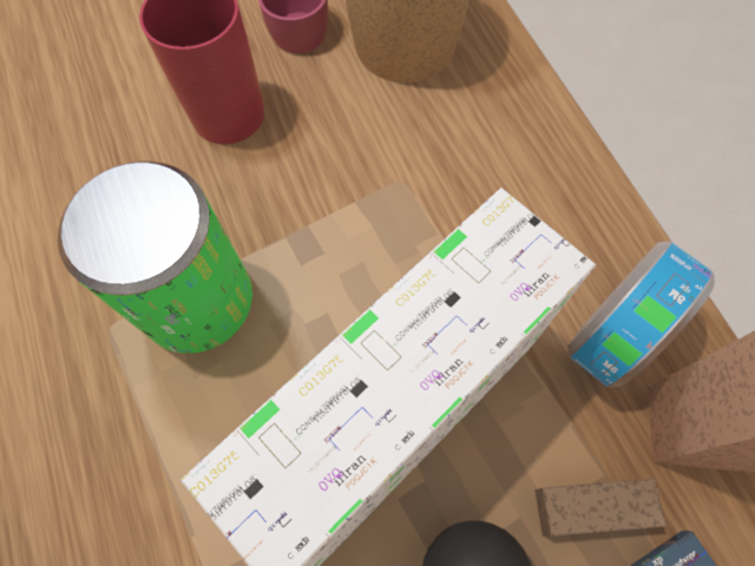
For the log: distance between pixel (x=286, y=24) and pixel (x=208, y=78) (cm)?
10 cm

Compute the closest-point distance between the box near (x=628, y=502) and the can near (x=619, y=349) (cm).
5 cm

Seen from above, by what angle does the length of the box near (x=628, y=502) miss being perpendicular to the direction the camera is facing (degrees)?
4 degrees

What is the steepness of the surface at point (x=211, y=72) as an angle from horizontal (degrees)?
90 degrees

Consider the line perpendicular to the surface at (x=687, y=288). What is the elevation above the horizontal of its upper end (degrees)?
83 degrees

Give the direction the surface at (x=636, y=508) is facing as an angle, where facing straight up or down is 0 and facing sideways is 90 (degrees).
0 degrees

